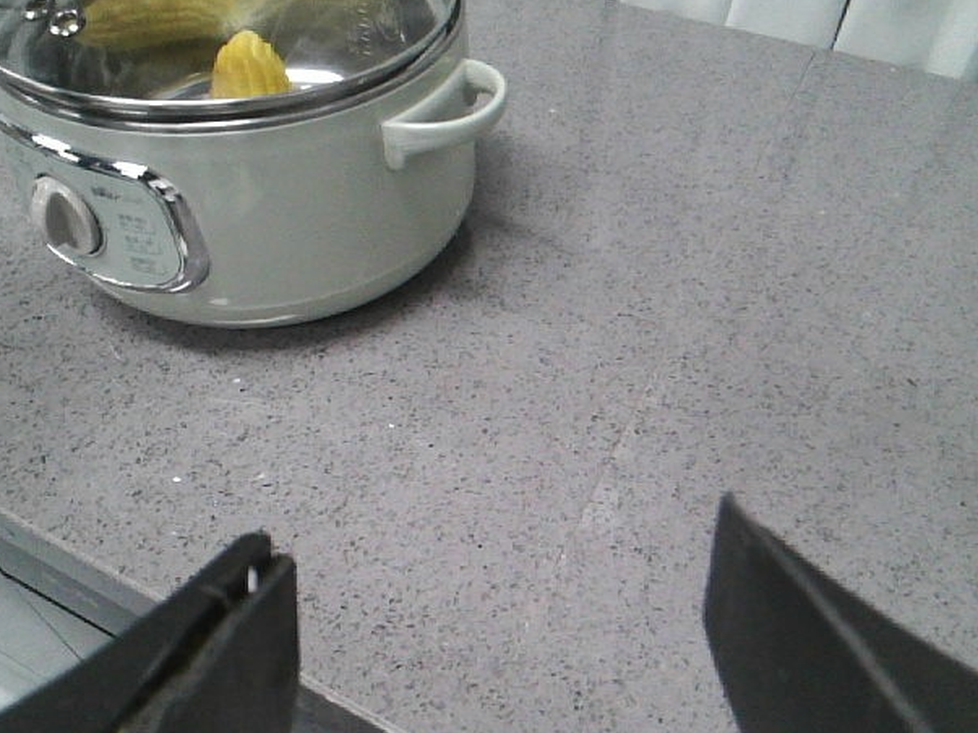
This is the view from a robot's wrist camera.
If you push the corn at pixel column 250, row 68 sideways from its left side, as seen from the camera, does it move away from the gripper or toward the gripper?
toward the gripper

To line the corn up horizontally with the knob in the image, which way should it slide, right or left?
left

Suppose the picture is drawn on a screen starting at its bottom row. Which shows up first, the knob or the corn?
the knob

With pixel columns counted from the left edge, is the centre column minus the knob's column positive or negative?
positive

